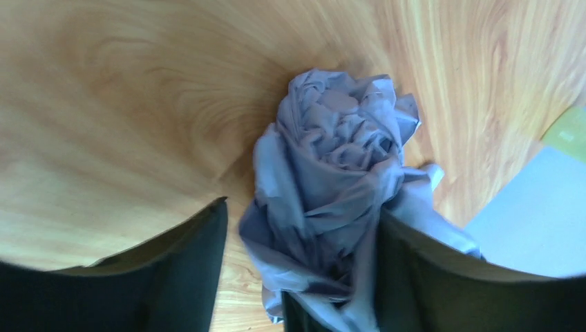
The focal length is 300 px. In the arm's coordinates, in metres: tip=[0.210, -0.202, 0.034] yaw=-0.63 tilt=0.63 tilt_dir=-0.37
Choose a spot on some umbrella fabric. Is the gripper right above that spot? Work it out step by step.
Umbrella fabric: pixel (330, 171)
Where the gripper would land: (295, 203)
Offset right in the image ≈ 0.006 m
Offset up in the image ≈ 0.031 m
Image right, in the arm's axes = (cos(yaw), sin(yaw)) = (cos(-0.63), sin(-0.63)) = (0.808, -0.589)
Image up, in the arm's axes = (-sin(yaw), cos(yaw)) = (0.589, 0.808)
Move = offset right × image right + offset up × image up = 0.006 × (0.808, -0.589) + 0.031 × (0.589, 0.808) = (0.023, 0.022) m
New position = tip + move = (0.210, -0.202) + (0.023, 0.022) = (0.233, -0.180) m
Length of the move = √(0.023² + 0.022²) = 0.032 m
Lined up (within 0.02 m)? 0.032 ≥ 0.02, so no
